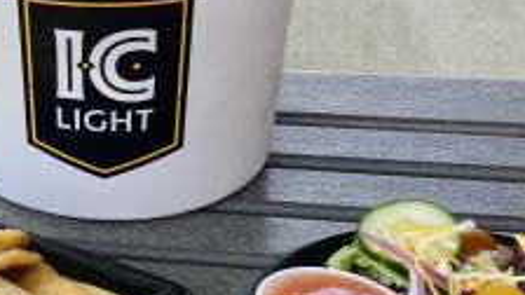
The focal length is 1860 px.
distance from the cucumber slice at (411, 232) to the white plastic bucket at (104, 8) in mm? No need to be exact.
approximately 174 mm
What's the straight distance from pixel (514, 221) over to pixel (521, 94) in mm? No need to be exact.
approximately 133 mm
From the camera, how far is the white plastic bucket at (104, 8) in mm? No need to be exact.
approximately 878 mm
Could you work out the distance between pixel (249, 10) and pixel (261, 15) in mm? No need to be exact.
approximately 10 mm
